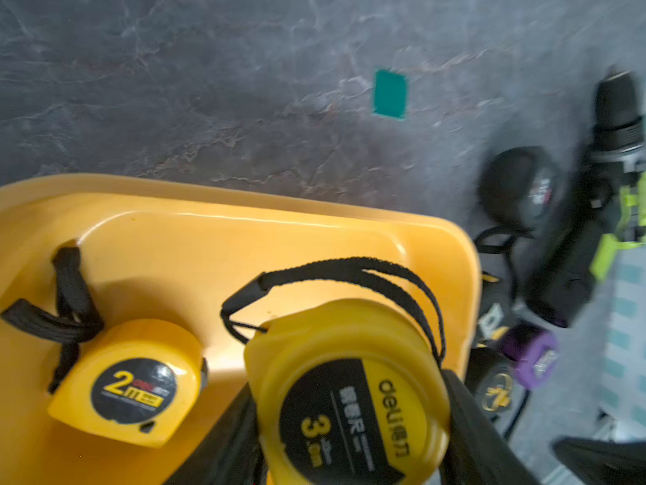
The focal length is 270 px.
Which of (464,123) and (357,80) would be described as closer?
(357,80)

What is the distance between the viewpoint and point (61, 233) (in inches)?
5.72

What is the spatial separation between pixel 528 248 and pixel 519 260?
19 mm

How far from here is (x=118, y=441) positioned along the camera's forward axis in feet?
0.568

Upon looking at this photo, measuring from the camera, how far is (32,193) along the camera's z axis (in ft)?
0.315

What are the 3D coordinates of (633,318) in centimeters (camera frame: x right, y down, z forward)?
(53.6, 12.3, 42.0)

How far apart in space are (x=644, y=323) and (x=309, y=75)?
25.22 inches

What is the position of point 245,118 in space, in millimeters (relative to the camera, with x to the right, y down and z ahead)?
(-46, -70, 166)

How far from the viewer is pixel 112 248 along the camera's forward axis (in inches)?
6.14

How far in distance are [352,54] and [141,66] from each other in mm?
122

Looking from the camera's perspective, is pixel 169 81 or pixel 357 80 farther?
pixel 357 80

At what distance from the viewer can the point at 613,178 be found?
0.863 ft

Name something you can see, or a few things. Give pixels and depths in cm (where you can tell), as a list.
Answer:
- larger yellow tape measure [352, 415]: 6.2 cm
- storage box [226, 209]

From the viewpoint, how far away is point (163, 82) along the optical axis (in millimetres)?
150

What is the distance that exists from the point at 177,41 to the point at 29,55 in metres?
0.061

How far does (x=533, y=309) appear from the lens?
11.46 inches

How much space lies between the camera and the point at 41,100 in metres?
0.137

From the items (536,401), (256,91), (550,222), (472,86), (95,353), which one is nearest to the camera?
(95,353)
